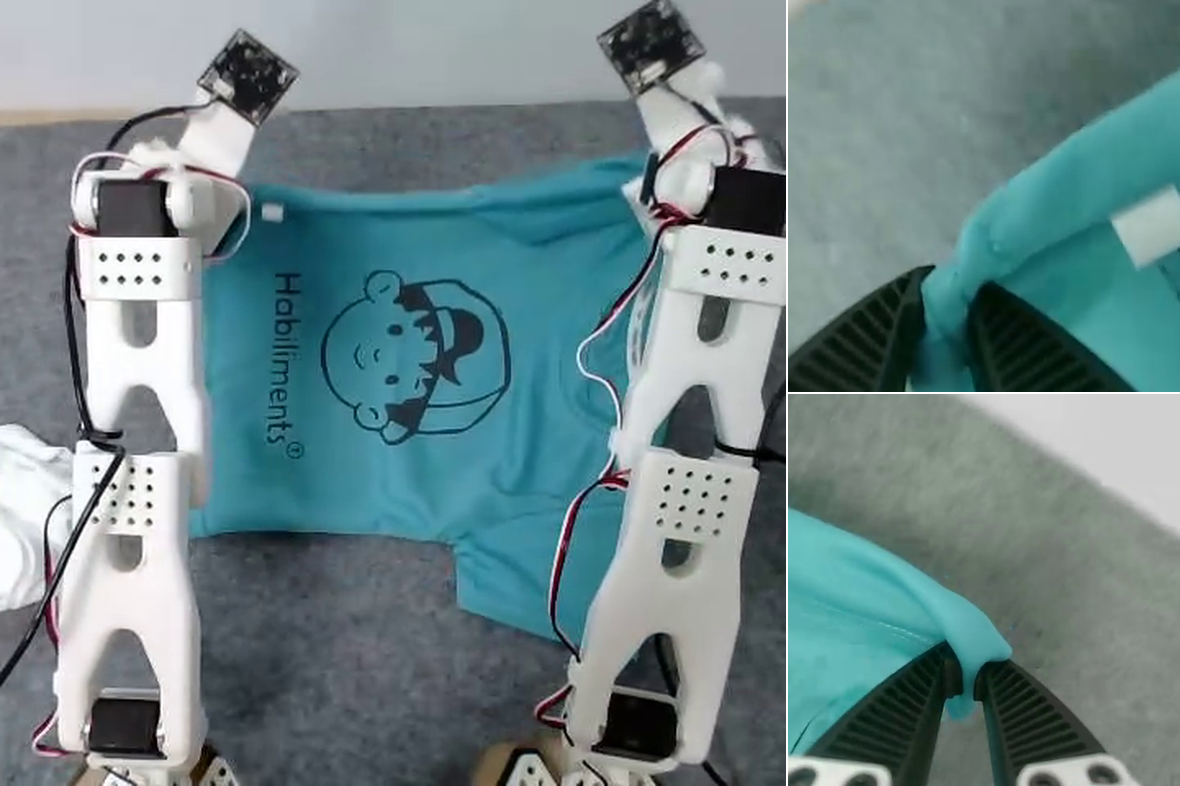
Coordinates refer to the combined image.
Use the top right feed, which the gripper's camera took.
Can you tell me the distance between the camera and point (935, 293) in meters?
0.126

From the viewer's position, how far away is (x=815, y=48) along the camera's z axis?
0.267m

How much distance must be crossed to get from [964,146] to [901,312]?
12.6 cm

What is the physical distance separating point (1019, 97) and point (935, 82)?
36 millimetres

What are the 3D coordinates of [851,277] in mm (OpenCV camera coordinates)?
(-52, 32, 243)

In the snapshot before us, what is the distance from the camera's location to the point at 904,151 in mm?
244

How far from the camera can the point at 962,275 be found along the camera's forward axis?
12.7cm

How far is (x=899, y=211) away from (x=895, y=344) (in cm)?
13.4

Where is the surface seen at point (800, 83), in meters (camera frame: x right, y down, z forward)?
(-0.080, -0.049, 0.266)

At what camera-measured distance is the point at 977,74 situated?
23.9 centimetres

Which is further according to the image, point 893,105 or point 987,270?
point 893,105

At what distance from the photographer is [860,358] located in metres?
0.102

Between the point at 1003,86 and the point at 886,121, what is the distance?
0.051 m

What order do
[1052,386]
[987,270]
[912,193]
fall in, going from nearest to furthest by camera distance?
[1052,386] → [987,270] → [912,193]

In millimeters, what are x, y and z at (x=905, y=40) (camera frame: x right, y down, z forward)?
(-32, -64, 252)

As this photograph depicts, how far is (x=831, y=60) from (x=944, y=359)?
0.176 m

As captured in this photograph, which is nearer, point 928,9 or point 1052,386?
point 1052,386

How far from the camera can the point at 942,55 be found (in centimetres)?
24.5

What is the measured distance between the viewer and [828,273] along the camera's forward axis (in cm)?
24.7

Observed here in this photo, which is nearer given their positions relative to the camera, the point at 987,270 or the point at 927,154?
the point at 987,270

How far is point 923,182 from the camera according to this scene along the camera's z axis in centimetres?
23.9

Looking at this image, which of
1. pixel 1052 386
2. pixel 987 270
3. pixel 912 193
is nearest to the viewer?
pixel 1052 386

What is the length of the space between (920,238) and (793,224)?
0.192 ft
